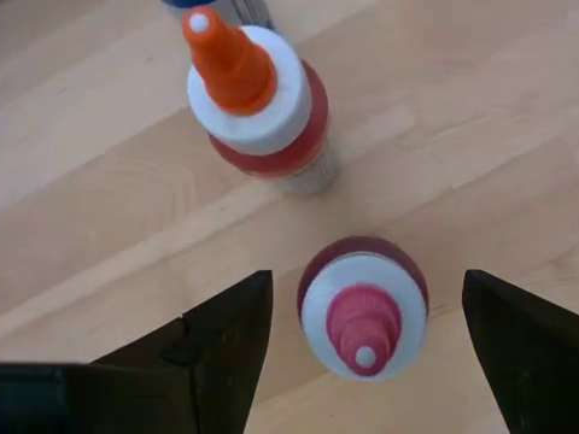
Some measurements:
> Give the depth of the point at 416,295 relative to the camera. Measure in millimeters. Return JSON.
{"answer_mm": 84}
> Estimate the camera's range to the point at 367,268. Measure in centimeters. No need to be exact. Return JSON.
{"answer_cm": 8}
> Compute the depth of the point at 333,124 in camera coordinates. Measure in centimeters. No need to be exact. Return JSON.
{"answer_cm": 19}
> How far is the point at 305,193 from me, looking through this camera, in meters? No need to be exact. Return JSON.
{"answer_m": 0.18}
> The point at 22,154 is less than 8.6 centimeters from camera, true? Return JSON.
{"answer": false}
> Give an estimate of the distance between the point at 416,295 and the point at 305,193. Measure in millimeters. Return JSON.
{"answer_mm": 104}
